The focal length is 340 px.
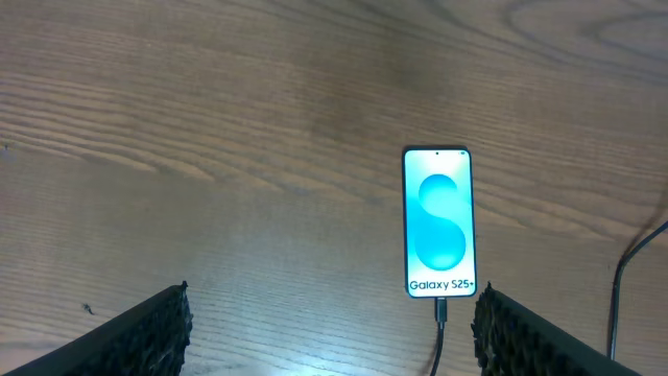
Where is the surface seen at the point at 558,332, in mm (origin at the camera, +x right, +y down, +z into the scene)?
(46, 30, 70)

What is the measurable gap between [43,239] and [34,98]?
0.148 meters

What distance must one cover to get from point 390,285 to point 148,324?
30.8 cm

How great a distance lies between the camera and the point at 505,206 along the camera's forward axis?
37.6cm

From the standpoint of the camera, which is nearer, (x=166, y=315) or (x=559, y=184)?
(x=166, y=315)

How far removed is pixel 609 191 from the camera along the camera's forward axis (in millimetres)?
386

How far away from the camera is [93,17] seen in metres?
0.365

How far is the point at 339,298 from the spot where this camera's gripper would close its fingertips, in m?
0.272

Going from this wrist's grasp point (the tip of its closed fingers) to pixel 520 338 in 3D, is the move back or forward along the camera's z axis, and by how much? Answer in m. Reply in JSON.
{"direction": "back", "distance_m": 0.019}

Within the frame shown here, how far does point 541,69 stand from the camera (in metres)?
0.395

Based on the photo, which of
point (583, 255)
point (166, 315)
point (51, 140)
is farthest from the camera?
point (583, 255)

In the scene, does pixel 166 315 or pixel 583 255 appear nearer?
pixel 166 315

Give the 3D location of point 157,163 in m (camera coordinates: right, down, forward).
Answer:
(-0.189, -0.026, 0.355)

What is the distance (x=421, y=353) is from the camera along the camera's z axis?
355 millimetres

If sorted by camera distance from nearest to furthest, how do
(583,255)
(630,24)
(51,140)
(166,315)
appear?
(166,315) → (51,140) → (583,255) → (630,24)

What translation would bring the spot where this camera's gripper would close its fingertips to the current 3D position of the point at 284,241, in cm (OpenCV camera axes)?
(-5.4, 2.2, 26.1)

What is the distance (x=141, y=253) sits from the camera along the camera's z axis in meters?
0.346

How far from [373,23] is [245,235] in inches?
10.85

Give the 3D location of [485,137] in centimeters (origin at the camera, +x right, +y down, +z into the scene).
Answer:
(16.8, -5.8, 38.2)

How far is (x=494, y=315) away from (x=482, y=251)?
30.6 centimetres

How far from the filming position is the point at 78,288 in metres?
0.339

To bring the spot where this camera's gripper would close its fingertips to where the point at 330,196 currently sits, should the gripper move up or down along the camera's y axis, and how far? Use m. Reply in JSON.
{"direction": "up", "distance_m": 0.025}

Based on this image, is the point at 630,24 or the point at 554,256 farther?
the point at 630,24

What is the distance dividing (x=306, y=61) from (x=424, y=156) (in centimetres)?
16.7

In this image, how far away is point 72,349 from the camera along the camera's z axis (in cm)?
6.0

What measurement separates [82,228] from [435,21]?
0.445m

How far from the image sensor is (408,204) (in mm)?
362
